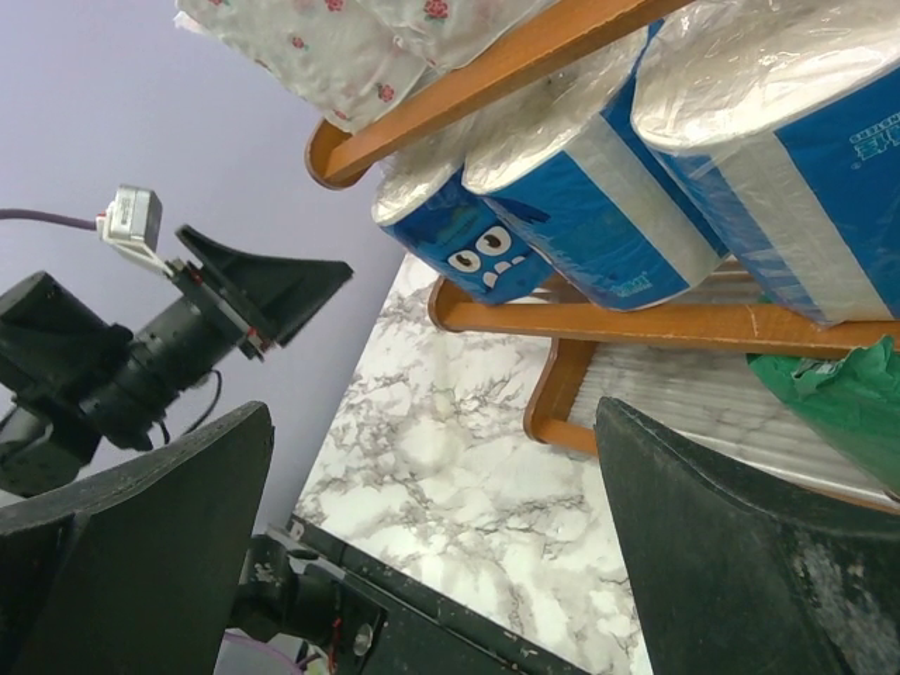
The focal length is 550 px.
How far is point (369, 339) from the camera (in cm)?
93.5
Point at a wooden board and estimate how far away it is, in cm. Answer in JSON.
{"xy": [573, 28], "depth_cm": 17.6}
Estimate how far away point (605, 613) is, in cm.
38.7
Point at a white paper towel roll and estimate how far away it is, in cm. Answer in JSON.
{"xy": [567, 172], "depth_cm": 22.2}
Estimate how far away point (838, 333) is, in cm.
19.9
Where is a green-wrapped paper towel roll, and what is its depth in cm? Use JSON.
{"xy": [848, 400], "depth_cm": 19.5}
